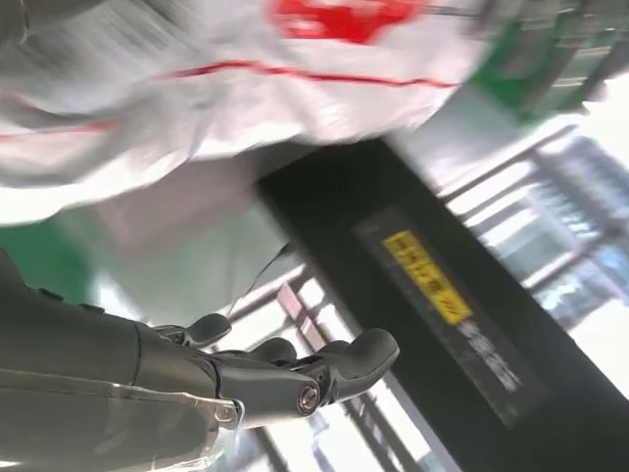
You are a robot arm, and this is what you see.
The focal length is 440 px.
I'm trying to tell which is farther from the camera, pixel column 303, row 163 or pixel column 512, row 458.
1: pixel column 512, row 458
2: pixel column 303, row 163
2

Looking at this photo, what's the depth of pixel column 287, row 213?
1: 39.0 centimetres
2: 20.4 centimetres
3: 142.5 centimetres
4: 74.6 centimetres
1

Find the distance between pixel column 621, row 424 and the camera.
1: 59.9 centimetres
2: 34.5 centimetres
2

